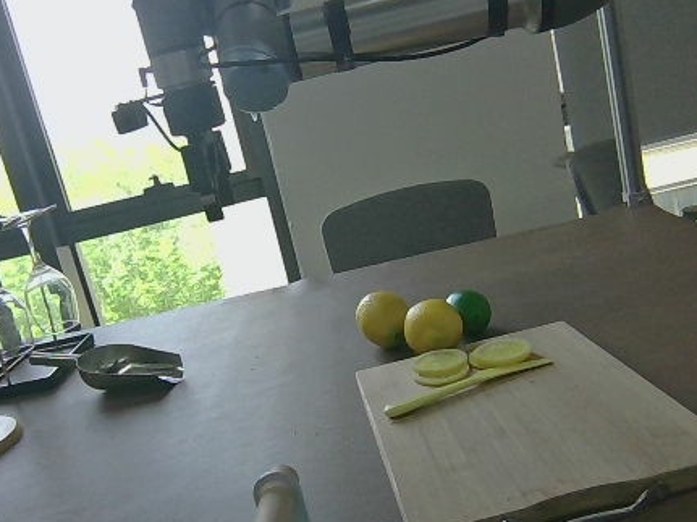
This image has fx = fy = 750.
Report the point-to-point distance between pixel (563,303) and pixel (419,34).
[1] 17.3 cm
[2] 4.3 cm
[3] 34.5 cm
[4] 8.6 cm
Answer:
3
How far back from the lens is pixel (422,408)?
[1] 33.1 cm
[2] 66.9 cm
[3] 272.5 cm
[4] 135.0 cm
Answer:
2
Check whether the distance from the camera to pixel (563,303) is below 200 cm.
[1] Yes
[2] No
Answer:
1
how far pixel (566,296) from pixel (422,408)
[1] 58.4 cm
[2] 8.4 cm
[3] 30.6 cm
[4] 16.0 cm
Answer:
3
Please tell me whether pixel (560,235) or pixel (403,207) is farther from the camera.
[1] pixel (403,207)
[2] pixel (560,235)
Answer:
1
I need to know which of pixel (419,34) and pixel (455,214) is farther from the camera.
[1] pixel (419,34)
[2] pixel (455,214)
Answer:
2
How far is pixel (566,296) from where the picture was taken?
[1] 89.3 cm
[2] 60.1 cm
Answer:
1
